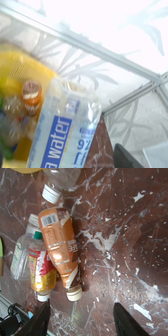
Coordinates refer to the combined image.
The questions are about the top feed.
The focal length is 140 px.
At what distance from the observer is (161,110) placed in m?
0.79

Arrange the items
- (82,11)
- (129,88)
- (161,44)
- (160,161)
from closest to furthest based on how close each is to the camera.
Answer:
(82,11) → (161,44) → (160,161) → (129,88)

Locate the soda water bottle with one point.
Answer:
(61,138)

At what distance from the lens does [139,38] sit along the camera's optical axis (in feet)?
1.78

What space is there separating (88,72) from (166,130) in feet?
1.50

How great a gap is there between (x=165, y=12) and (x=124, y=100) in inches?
20.97

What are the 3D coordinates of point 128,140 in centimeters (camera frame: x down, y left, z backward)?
(30.0, -24.0, -88.2)

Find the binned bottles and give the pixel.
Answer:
(31,96)

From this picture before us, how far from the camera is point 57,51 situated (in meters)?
0.49

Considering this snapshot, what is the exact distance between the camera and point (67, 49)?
493 mm

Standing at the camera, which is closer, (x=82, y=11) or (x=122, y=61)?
(x=82, y=11)

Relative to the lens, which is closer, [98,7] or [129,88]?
[98,7]

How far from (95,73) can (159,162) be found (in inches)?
17.75

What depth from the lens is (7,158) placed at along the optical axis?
39.6 cm

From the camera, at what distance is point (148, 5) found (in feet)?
1.44

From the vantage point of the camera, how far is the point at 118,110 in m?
0.96

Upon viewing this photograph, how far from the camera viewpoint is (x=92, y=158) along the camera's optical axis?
2.388ft

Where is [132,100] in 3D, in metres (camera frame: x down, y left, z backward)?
(0.087, -0.274, -0.892)

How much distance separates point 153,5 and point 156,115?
0.53m
